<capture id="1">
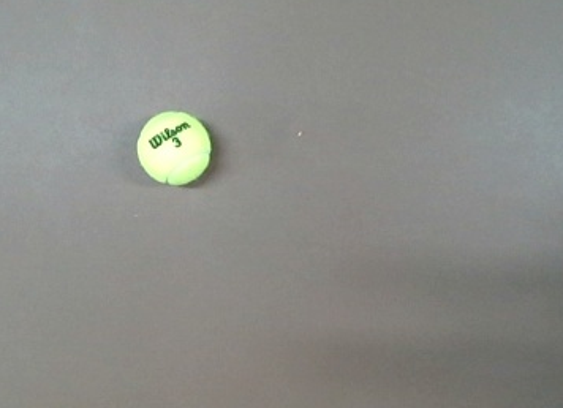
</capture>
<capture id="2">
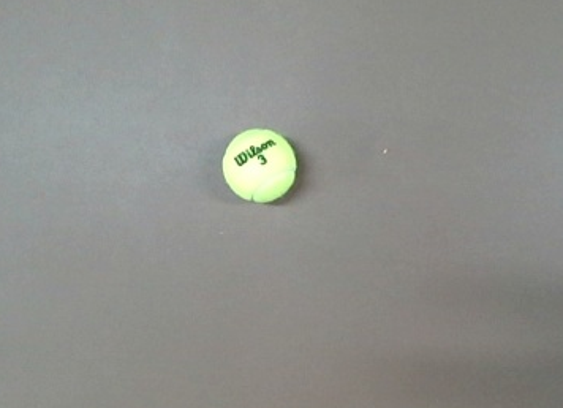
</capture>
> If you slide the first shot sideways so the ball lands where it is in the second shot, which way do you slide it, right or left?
Right
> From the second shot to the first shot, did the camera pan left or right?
Right
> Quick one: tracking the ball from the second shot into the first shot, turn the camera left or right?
Left
